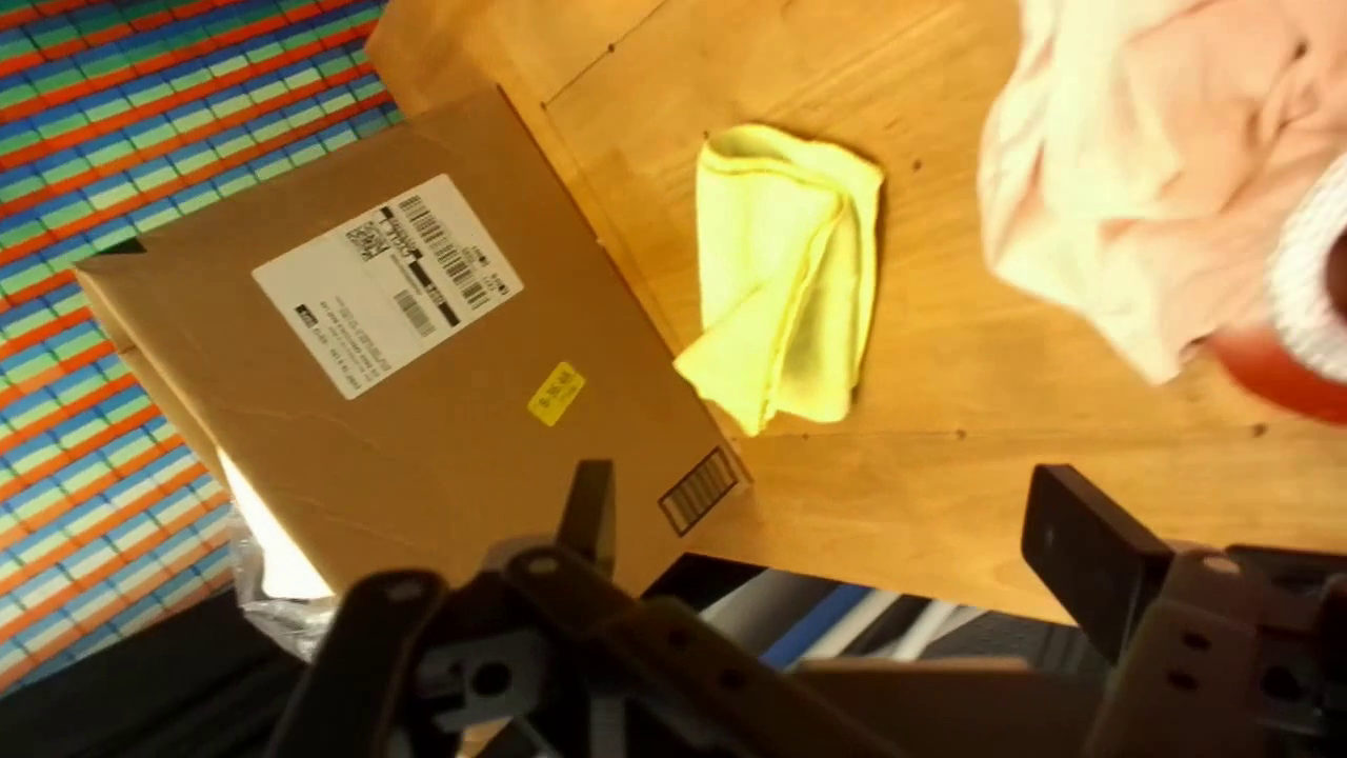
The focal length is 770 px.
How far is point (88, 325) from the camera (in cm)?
80.8
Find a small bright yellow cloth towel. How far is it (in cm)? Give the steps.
Location: (787, 191)
Opposite edges: (762, 429), (796, 138)
Apparent size = √((796 - 762)² + (429 - 138)²) = 293 px
True size ≈ 17.0 cm
Depth = focal length × true size / apparent size = 770 × 17.0 / 293 = 44.7 cm
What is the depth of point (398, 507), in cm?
51.0
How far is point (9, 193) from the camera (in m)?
0.77
